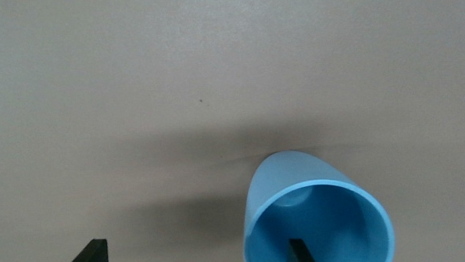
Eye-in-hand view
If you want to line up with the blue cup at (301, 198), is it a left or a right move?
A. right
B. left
A

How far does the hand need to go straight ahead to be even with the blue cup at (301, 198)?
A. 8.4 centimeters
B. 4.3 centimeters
A

